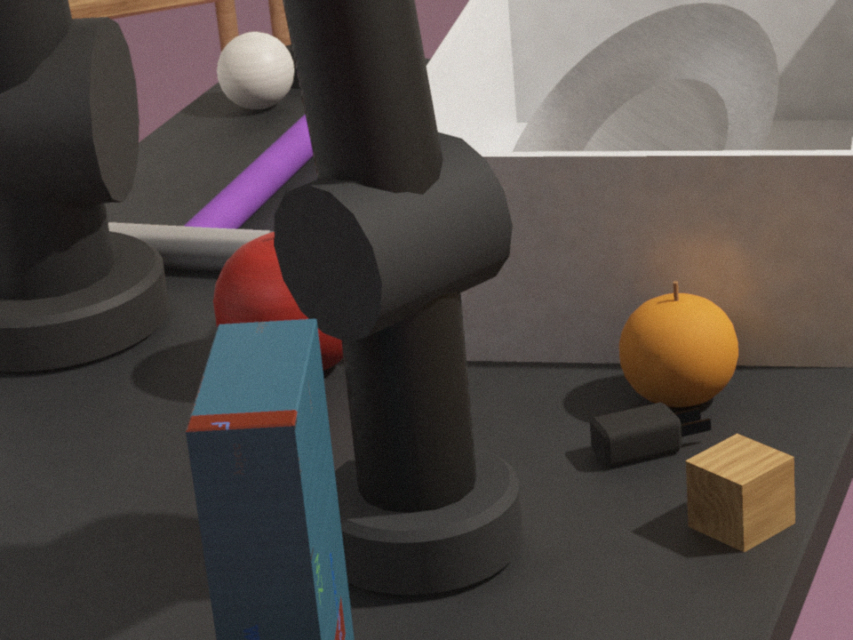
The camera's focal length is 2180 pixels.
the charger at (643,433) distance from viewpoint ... 1072 millimetres
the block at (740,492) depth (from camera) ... 982 millimetres
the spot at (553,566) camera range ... 997 millimetres
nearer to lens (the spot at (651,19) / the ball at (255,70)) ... the spot at (651,19)
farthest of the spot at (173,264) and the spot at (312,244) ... the spot at (173,264)
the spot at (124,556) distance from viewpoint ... 1040 millimetres
